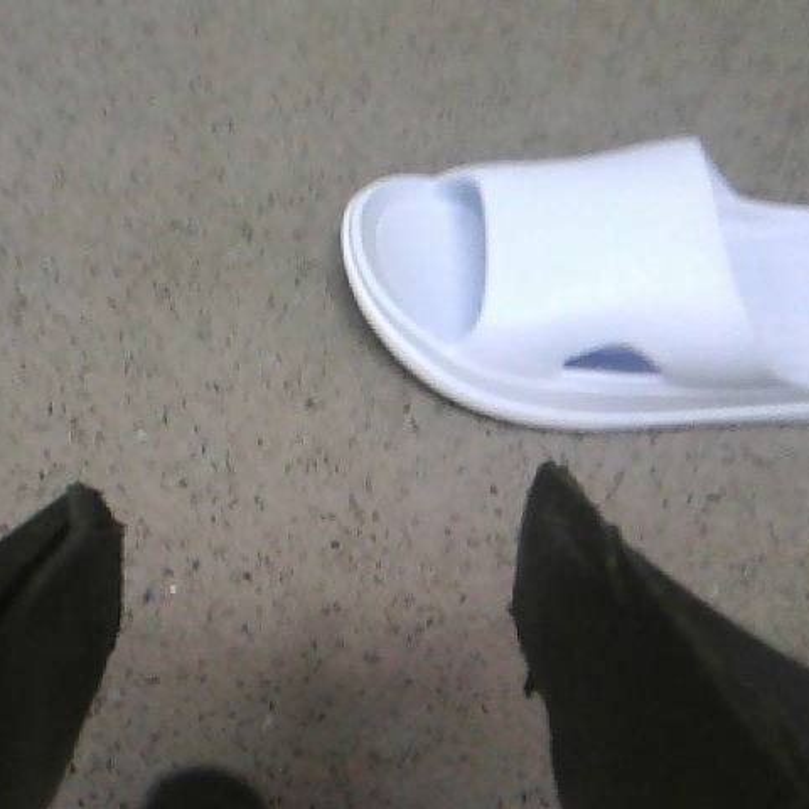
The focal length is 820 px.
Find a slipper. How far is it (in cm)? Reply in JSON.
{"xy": [610, 290], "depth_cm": 26.0}
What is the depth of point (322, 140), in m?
0.351
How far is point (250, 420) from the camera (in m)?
0.278
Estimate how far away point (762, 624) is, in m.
0.253
